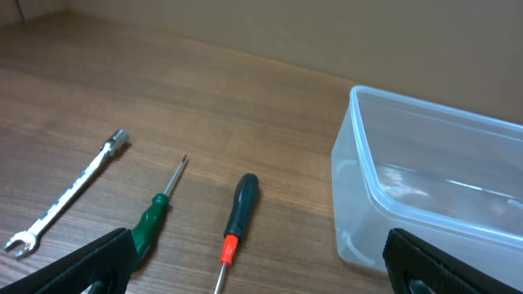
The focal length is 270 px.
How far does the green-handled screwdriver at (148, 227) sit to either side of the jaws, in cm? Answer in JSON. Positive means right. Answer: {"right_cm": -9.5}
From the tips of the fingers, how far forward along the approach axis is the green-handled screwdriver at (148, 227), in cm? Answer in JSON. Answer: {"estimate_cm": 10.0}
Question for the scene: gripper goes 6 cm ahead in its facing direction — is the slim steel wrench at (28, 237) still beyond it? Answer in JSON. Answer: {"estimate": true}
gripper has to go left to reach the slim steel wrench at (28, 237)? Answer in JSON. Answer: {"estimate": true}
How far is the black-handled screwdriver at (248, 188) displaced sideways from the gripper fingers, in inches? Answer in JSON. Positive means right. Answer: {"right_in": -0.5}
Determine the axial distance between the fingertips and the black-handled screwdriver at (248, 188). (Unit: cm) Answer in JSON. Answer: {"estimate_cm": 15.3}
